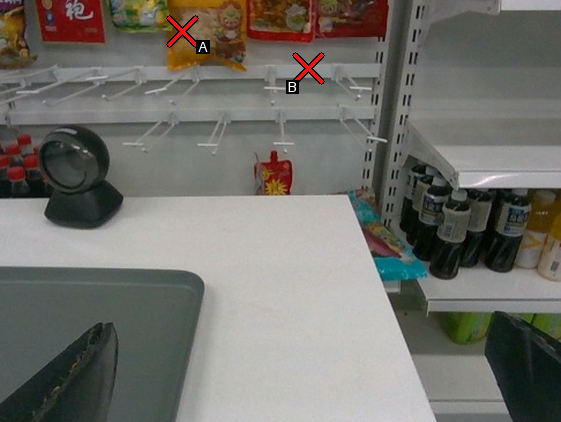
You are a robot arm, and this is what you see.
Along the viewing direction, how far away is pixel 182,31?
roughly 994 millimetres

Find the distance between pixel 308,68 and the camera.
roughly 1079 millimetres

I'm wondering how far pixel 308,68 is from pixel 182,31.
roughly 289 millimetres

